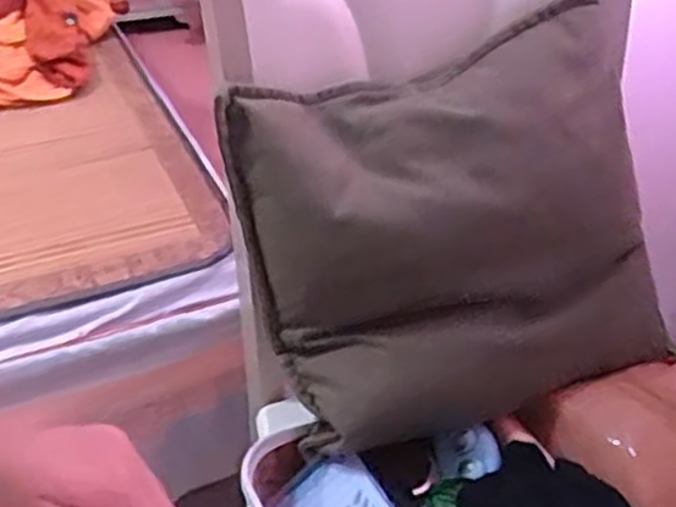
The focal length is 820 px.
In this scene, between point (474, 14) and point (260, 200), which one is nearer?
point (260, 200)

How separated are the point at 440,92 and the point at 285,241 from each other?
188 millimetres

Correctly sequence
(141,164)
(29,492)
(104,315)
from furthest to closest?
(141,164) > (104,315) > (29,492)

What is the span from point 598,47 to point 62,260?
632 mm

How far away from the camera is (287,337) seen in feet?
2.27

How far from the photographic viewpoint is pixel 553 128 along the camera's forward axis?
2.272 ft

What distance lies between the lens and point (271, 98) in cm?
66.3

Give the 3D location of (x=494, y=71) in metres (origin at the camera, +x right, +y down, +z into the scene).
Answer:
(0.136, -0.158, 0.708)

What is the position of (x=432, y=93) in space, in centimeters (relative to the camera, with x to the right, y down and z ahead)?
(8.1, -13.7, 70.3)

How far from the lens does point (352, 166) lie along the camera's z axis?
25.99 inches

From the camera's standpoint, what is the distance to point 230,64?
0.66 m

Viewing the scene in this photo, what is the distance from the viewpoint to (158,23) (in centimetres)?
240.8

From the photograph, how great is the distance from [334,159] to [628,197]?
10.52 inches

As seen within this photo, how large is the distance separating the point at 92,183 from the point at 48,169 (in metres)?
0.09

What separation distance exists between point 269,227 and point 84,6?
0.93m

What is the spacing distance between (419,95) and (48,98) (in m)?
0.76

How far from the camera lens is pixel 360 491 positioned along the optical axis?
26.13 inches

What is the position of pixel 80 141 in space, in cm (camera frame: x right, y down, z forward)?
(-36.9, -16.1, 119.4)

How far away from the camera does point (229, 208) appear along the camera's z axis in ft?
3.43

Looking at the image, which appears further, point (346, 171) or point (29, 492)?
point (346, 171)

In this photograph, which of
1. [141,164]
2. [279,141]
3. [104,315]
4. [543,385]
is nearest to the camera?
[279,141]

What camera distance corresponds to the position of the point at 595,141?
692 mm

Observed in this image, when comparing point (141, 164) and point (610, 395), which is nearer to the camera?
point (610, 395)
